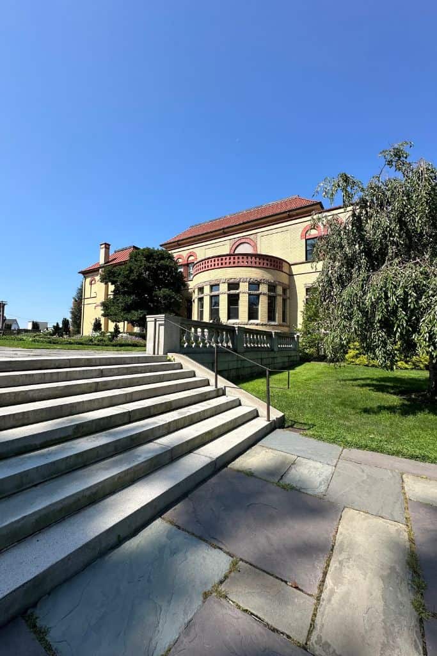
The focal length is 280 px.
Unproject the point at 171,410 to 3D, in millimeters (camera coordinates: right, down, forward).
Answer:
(-757, 1343, 4484)

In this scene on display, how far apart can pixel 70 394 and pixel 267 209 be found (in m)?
28.2

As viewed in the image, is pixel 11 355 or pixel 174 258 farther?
pixel 174 258

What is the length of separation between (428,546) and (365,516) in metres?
0.49

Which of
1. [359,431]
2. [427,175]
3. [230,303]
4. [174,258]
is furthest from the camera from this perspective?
[174,258]

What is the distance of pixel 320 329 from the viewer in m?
9.77

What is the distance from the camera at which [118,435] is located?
10.6 ft

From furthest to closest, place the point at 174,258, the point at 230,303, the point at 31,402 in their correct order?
the point at 174,258
the point at 230,303
the point at 31,402

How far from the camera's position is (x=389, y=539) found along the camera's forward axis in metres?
2.32

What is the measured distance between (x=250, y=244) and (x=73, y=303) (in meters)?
38.6

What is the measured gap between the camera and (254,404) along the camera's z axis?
5.59 m

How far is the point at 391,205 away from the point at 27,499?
9390 mm

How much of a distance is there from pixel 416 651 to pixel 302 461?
2.25m

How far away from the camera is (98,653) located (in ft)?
4.64

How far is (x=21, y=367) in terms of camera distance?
13.4 ft

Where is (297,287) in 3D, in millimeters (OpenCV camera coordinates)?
(6548, -3380, 23016)

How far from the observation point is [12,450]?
258cm

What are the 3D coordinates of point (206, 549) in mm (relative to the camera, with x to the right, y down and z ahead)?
(-94, 1711, 2141)

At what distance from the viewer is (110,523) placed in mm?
2139

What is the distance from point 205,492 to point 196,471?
0.23m

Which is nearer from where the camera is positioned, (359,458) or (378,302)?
(359,458)

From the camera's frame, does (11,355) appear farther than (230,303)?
No

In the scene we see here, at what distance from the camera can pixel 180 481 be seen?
2.82 m
